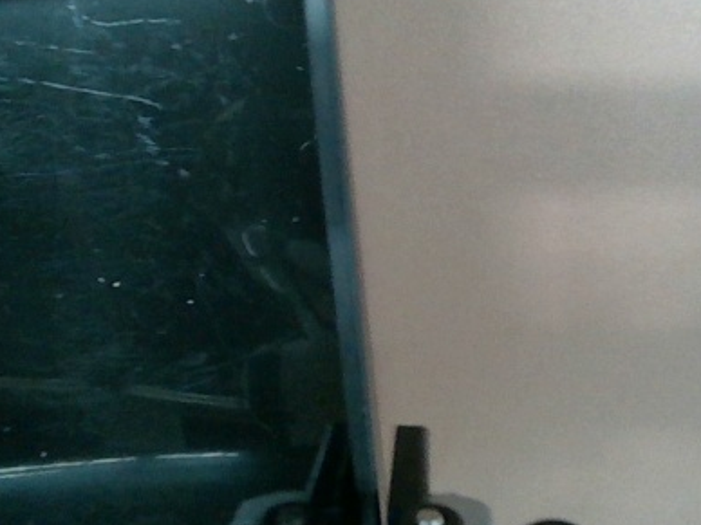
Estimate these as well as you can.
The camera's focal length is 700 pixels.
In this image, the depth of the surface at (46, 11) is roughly 19.7 centimetres.
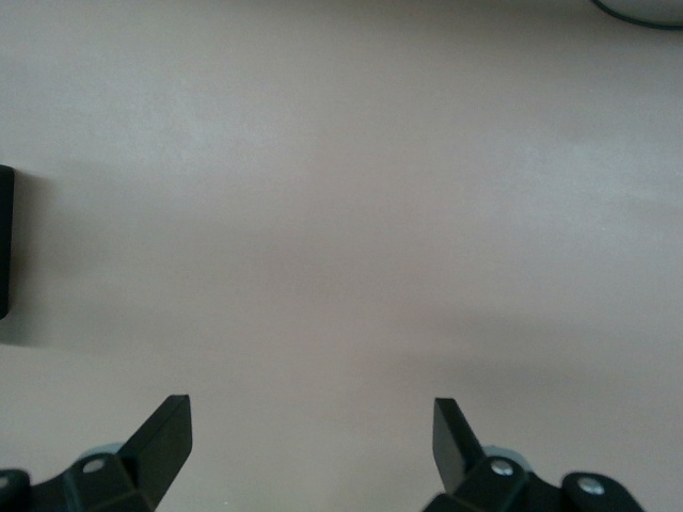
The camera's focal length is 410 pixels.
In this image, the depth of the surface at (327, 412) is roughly 61.3 centimetres.
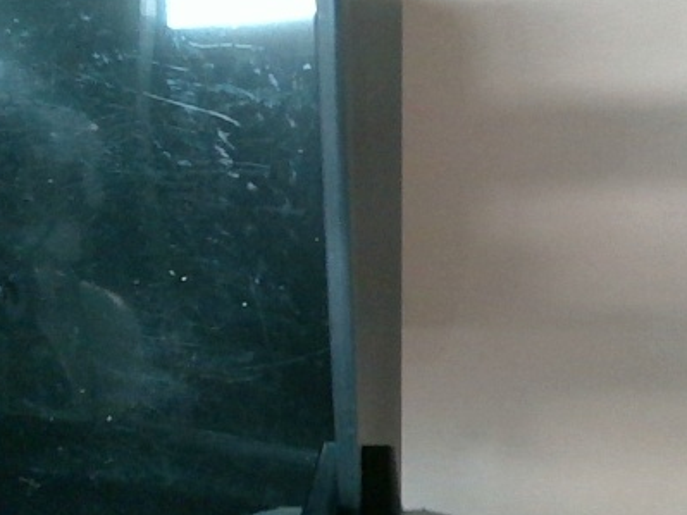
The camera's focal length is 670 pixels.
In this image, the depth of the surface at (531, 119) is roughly 23.9 centimetres.
